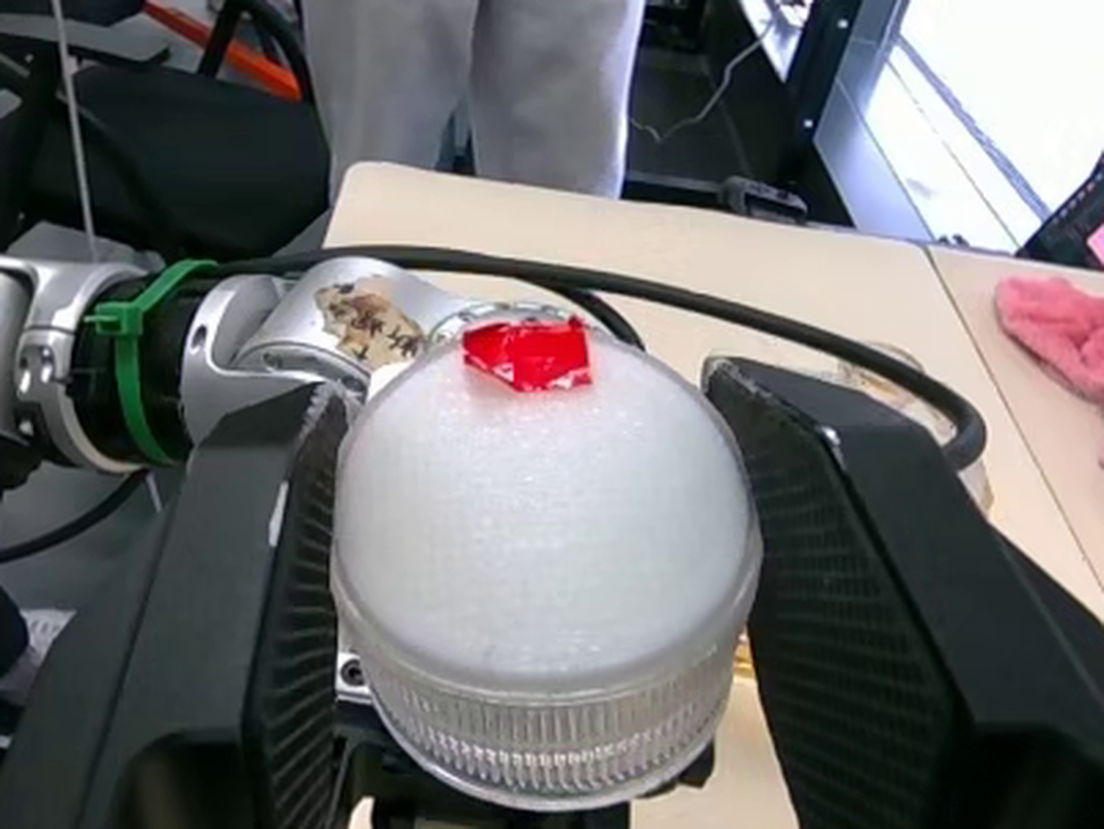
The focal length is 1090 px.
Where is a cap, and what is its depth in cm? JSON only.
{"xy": [542, 553], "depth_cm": 8.2}
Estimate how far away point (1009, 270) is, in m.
0.724
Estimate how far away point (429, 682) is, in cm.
8.1
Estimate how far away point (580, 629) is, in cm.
7.9
